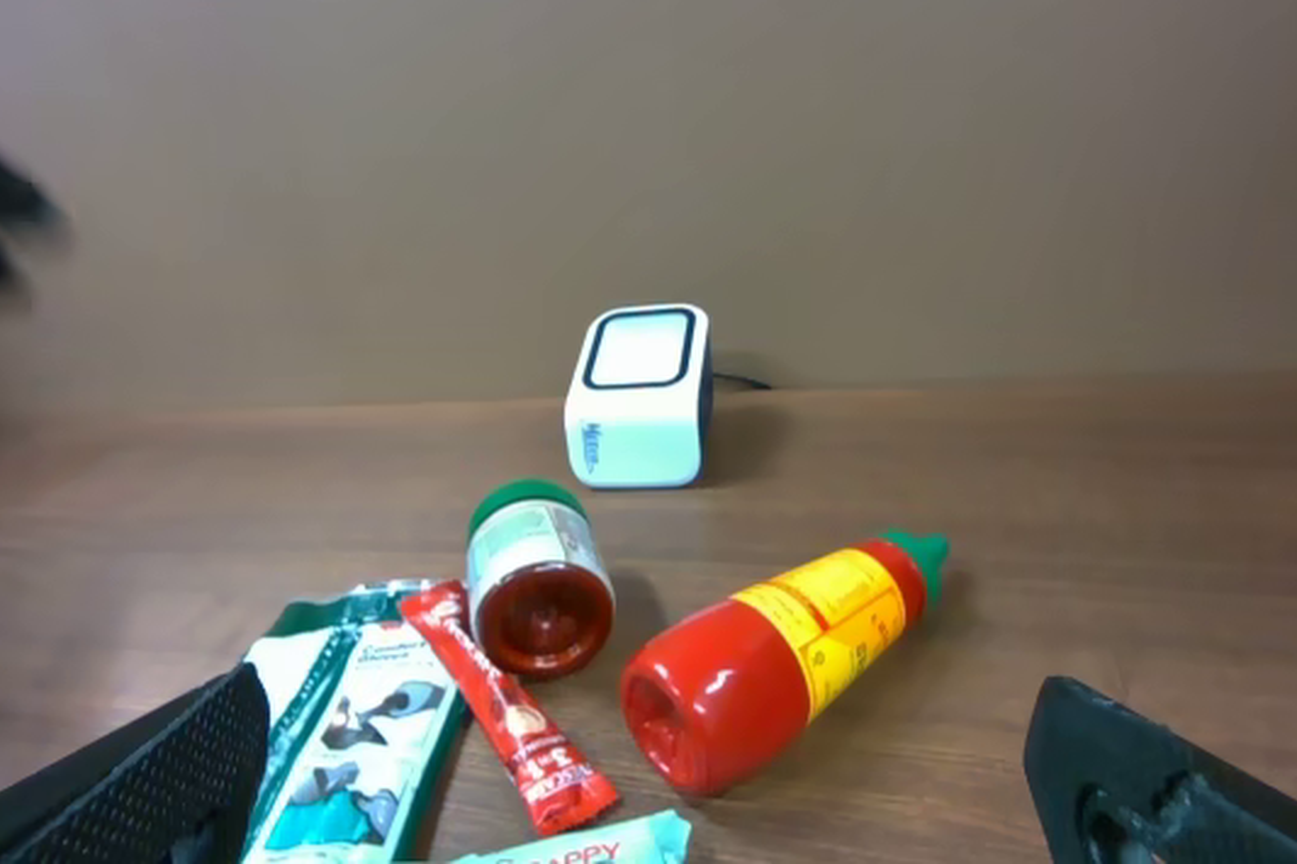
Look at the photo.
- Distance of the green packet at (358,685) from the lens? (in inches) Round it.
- 14 in from the camera.
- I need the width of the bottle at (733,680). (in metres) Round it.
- Maybe 0.05 m.
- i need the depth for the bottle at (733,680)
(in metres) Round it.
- 0.28 m, roughly.
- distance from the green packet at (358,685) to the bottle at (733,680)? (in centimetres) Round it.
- Roughly 19 cm.
